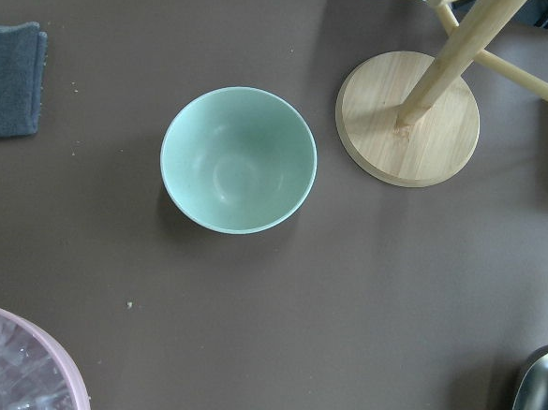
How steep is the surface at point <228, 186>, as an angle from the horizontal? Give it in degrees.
~3 deg.
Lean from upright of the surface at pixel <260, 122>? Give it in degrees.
~34 deg.
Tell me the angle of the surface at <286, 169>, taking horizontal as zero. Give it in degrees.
~52 deg.
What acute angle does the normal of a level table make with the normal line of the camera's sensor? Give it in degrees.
~13 deg.
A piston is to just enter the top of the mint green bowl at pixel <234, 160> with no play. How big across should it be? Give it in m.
~0.12 metres.
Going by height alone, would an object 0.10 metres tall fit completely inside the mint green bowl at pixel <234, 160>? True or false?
False.
